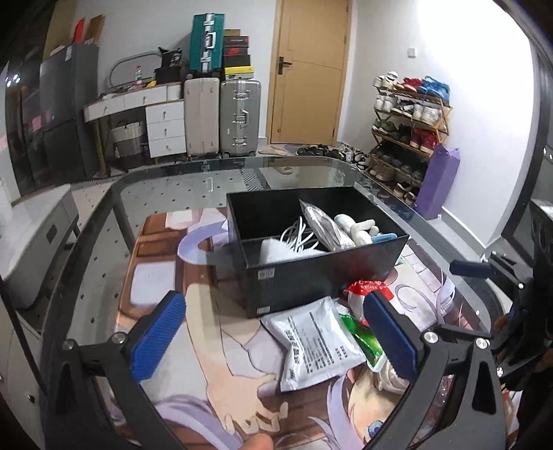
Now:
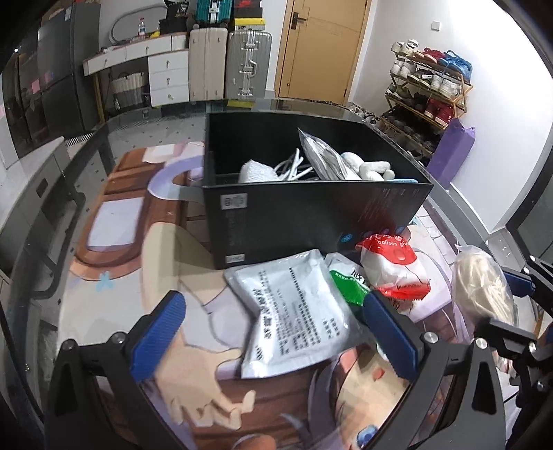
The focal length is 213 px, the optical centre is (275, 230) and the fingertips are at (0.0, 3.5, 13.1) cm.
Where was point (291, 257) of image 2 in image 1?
[309, 305]
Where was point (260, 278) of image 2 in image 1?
[288, 322]
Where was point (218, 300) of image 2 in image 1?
[254, 340]
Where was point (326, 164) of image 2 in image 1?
[324, 229]
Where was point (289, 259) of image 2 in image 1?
[308, 306]
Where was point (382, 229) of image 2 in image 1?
[371, 276]
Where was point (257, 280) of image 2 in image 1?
[286, 323]
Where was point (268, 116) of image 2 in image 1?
[274, 193]
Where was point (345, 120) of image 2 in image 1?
[337, 186]
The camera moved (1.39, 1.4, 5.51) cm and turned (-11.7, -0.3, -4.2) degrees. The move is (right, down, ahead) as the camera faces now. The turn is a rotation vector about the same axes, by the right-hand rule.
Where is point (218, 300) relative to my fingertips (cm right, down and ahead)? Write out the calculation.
In image 1: (254, 340)
Lens distortion: large, but it has little effect on this depth
Corrected for the turn = (254, 340) rotated by (11.7, 0.3, 4.2) degrees = (251, 288)
Shift in x = 251 − 218 = 33 px
Pixels from centre = 251 − 275 = -24 px
Depth = (focal length × move right − pixels from centre × move ahead) ÷ shift = (213 × 1.39 − (-24) × 5.51) ÷ 33 = (296.07 − (-132.24)) ÷ 33 = 428.31 ÷ 33 = 13.0 cm
Right of the camera ≈ -3.7 cm
Down from the camera ≈ 4.6 cm
Offset = (right, down, depth) − fingertips = (-3.7, 4.6, 13.0) − (0.0, 3.5, 13.1) = (-3.7, 1.1, -0.1) cm
Between the fingers? maybe
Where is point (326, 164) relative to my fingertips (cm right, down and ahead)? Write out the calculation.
In image 1: (324, 229)
Lens distortion: too large to triangulate
Depth ≈ 18.4 cm
Right of the camera ≈ 4.6 cm
Down from the camera ≈ -6.0 cm
Offset = (right, down, depth) − fingertips = (4.6, -6.0, 18.4) − (0.0, 3.5, 13.1) = (4.6, -9.5, 5.3) cm
Between the fingers? no
